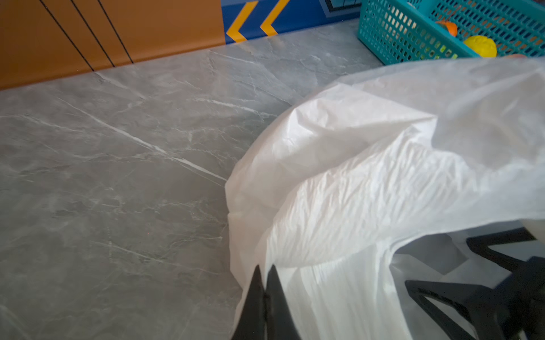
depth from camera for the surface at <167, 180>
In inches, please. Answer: Around 10.4 in
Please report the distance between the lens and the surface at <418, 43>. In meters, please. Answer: Around 0.327 m
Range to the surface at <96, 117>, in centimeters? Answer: Around 30.8 cm
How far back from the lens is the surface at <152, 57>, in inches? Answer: Around 16.1 in
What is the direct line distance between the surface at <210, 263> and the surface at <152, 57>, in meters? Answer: Around 0.416 m
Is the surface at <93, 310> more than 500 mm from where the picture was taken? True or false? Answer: False
